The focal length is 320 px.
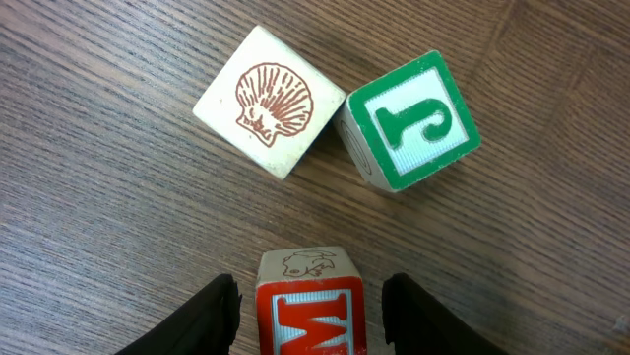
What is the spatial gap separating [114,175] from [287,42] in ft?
0.250

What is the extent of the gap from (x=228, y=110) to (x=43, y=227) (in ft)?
0.275

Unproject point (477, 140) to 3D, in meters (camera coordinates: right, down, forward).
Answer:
(0.045, -0.010, 0.089)

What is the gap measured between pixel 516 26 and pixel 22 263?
0.648ft

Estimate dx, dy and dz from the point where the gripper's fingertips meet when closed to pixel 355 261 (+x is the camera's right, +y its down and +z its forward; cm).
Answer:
(1.6, -0.2, 2.4)

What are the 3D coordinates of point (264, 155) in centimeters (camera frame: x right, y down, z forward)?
(-1.4, -0.6, 8.5)

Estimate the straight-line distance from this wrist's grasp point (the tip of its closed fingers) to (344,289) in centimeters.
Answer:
1.4

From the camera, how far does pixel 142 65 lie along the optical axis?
10.9cm

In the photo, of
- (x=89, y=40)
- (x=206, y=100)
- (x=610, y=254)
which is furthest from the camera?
(x=610, y=254)

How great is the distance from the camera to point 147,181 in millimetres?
112

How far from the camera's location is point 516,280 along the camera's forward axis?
0.125m

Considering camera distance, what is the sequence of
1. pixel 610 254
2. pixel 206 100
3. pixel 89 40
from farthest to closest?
pixel 610 254 > pixel 89 40 > pixel 206 100

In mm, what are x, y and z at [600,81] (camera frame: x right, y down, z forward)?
(110, -37, 123)

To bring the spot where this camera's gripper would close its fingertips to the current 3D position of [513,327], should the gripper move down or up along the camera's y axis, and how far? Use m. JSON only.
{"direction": "down", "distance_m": 0.026}

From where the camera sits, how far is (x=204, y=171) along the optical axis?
0.371 feet

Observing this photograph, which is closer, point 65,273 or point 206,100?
point 206,100

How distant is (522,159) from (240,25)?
11.6 centimetres

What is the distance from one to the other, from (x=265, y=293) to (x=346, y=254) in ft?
0.112

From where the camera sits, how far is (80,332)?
0.113 meters

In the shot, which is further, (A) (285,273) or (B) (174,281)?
(B) (174,281)

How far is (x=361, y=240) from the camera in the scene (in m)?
0.119

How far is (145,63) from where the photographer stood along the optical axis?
0.358ft

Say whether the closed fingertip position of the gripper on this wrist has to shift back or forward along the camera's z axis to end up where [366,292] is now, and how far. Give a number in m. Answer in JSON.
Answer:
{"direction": "forward", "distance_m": 0.025}

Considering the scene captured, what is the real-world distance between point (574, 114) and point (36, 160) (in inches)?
7.77

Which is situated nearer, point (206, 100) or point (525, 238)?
point (206, 100)

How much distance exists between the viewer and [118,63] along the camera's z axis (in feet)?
0.356

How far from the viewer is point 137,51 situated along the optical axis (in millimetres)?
109
